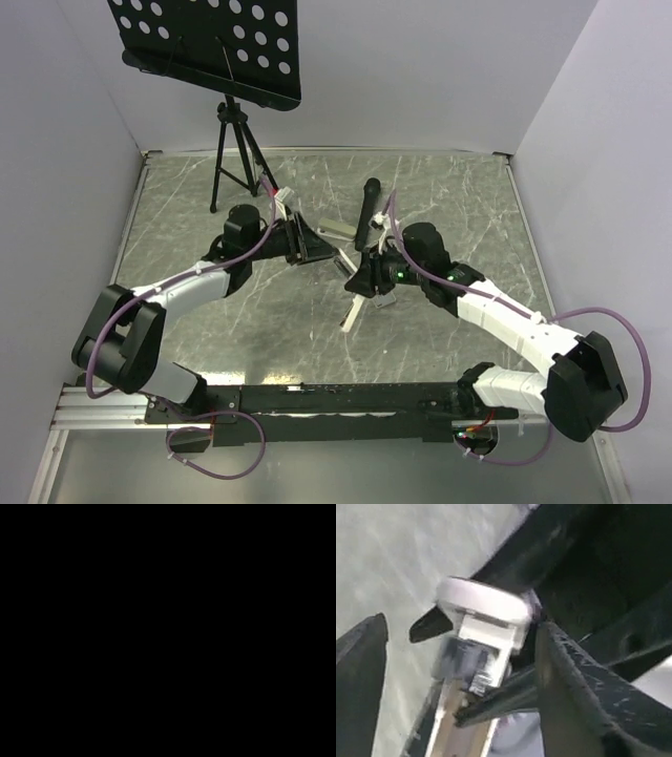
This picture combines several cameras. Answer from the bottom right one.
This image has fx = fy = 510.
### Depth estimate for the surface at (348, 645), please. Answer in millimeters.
Maybe 119mm.

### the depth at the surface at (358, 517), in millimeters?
Somewhere near 408mm.

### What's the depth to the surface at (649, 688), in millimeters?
That's 1096mm.

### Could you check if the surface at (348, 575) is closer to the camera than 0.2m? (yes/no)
no

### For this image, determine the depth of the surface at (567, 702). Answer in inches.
That's 4.0in.

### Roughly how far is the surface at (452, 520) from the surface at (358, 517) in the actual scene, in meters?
Around 0.164m.

